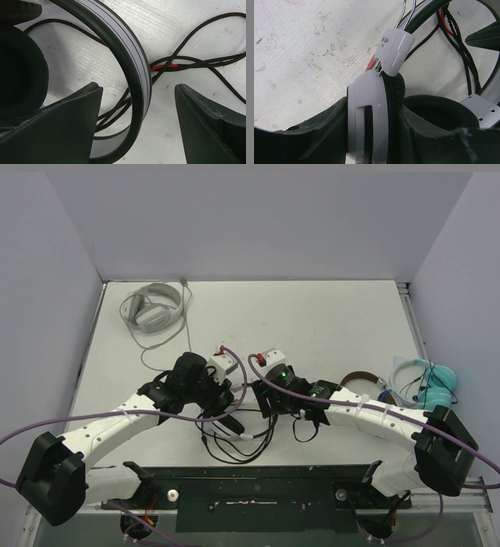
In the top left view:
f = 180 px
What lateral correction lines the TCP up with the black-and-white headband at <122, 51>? 0.7cm to the left.
